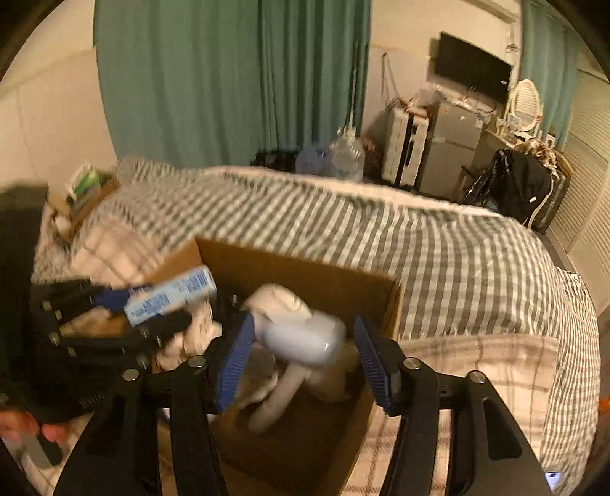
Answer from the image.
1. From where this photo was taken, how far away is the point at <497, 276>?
approx. 21.0 cm
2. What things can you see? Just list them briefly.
Cardboard box, bed, green curtains, wall-mounted TV, suitcase, fan, small fridge, water jug
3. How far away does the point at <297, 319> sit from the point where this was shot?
approx. 18.2 cm
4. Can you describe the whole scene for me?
I see a bedroom with a bed covered in checked and plaid fabric, and an open cardboard box holding pale items sits on it in front of my gripper. Another gripper on the left is near a small white and blue package. Behind the bed are green curtains, a white suitcase, a small fridge, a fan and a TV on the wall.
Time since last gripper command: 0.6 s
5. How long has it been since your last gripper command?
It has been 0.6 s since my last gripper command.
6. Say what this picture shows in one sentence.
A gripper with blue-padded fingers is held over an open cardboard box of mixed items on a bed covered in checked fabric.
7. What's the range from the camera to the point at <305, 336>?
approx. 16.1 cm
